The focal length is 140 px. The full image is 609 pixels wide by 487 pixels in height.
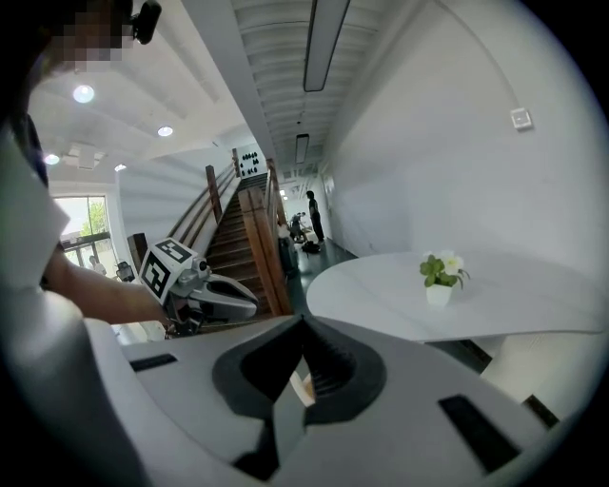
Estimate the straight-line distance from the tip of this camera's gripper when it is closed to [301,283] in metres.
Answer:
2.320

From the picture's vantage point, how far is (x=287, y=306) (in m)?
1.146

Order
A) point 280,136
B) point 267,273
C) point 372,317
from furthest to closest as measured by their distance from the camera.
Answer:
point 280,136
point 267,273
point 372,317

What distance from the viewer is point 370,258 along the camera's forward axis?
2.433 ft

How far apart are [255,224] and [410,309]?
38.49 inches

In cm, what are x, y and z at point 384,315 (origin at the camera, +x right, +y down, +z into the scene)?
(20.8, 19.0, 33.2)

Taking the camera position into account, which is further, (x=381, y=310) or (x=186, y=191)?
(x=186, y=191)

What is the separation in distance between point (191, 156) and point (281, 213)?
7.478 feet

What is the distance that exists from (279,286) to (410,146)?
1557 millimetres

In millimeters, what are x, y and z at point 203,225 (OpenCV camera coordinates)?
(-1849, -330, 2216)

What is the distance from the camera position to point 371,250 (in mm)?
2015

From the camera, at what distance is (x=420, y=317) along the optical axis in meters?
0.283

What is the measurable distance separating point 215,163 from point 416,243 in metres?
4.506

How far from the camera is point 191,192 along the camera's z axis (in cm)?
210.6

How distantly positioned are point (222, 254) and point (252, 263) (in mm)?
607

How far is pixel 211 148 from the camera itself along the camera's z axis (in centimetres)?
299.6

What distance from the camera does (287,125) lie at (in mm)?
2034

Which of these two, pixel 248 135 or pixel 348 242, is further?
pixel 248 135

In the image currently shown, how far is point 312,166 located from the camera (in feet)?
13.122

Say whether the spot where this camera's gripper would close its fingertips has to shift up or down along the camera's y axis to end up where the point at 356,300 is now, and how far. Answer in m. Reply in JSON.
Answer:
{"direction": "down", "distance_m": 0.128}

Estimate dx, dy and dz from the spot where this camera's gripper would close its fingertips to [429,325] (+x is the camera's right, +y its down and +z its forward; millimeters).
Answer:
(294, 138, 140)

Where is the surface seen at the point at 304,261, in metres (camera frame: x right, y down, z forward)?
(-0.047, 0.388, 3.291)

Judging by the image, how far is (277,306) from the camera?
1126mm

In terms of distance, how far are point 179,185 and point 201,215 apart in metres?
0.662

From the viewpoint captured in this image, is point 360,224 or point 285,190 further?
point 285,190

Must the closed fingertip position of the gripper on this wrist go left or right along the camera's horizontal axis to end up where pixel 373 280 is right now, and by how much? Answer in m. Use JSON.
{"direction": "right", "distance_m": 0.268}

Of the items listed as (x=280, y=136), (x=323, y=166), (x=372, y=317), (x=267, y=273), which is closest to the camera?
(x=372, y=317)
